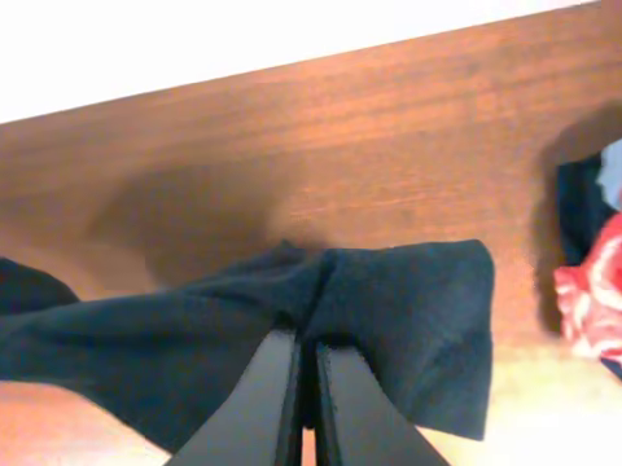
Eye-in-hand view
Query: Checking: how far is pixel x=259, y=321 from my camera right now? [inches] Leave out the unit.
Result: 6
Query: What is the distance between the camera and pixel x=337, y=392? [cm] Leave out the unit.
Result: 6
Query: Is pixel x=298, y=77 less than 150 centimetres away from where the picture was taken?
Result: Yes.
